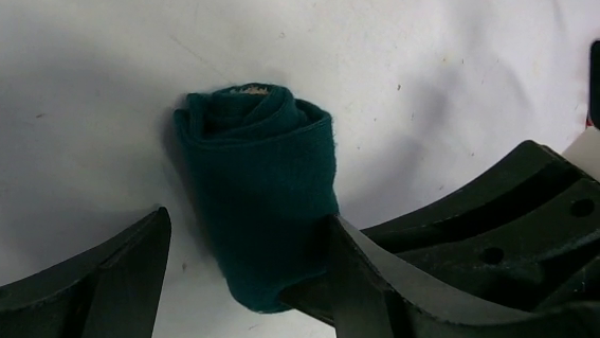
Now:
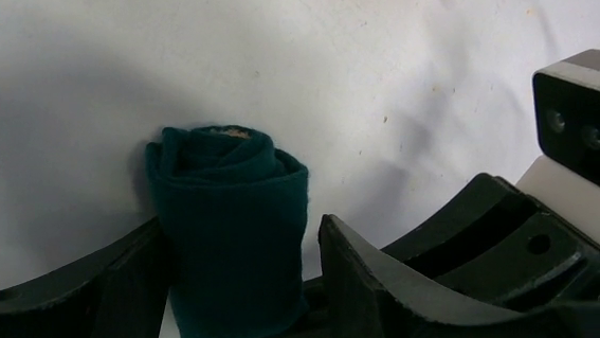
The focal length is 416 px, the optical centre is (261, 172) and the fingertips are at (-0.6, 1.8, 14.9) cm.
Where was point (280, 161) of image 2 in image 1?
[302, 111]
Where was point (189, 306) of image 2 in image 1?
[233, 256]
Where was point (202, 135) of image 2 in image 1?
[223, 96]
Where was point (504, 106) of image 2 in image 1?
[509, 79]
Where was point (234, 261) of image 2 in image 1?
[268, 210]
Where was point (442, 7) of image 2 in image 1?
out of view
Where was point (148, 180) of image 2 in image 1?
[181, 144]
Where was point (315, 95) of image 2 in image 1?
[335, 59]
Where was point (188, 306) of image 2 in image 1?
[232, 256]
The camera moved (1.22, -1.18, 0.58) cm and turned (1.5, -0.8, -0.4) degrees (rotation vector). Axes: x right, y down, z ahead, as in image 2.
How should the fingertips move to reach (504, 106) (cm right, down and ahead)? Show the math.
Same point in image 1: (509, 79)
Lens distortion: small
With the camera's turn undone = (509, 79) rotated by (-1.5, 0.8, 0.4) degrees = (516, 91)
Disparity in y = 91 - 106 = -15 px
Pixels from centre = 91 - 172 = -81 px
Depth = (focal length × move down - pixels from centre × move ahead) / disparity = (416 × (-1.18) - (-81) × 0.58) / (-15) = (-490.88 - (-46.98)) / (-15) = -443.9 / (-15) = 29.6 cm
Right of the camera ≈ 17.5 cm
Down from the camera ≈ -4.7 cm
From the fingertips = (right, down, depth) - fingertips = (17.5, -4.7, 29.6) - (-0.6, 1.8, 14.9) = (18.1, -6.5, 14.7) cm
Between the fingers? no
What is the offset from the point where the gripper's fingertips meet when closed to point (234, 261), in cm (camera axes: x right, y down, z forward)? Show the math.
Same point in image 1: (268, 210)
Lens distortion: small
With the camera's turn undone = (268, 210) rotated by (-1.5, 0.8, 0.4) degrees = (274, 221)
Disparity in x = 274 - 234 = 40 px
Pixels from centre = 274 - 261 = 13 px
Depth = (focal length × move right - pixels from centre × move ahead) / disparity = (416 × 1.22 - 13 × 0.58) / 40 = (507.52 - 7.54) / 40 = 499.98 / 40 = 12.5 cm
Right of the camera = (x - centre x) × depth / focal length = (234 - 261) × 12.5 / 416 = -0.8 cm
Down from the camera = (y - centre y) × depth / focal length = (261 - 172) × 12.5 / 416 = 2.7 cm
From the fingertips = (right, down, depth) - fingertips = (-0.8, 2.7, 12.5) - (-0.6, 1.8, 14.9) = (-0.2, 0.9, -2.4) cm
Between the fingers? maybe
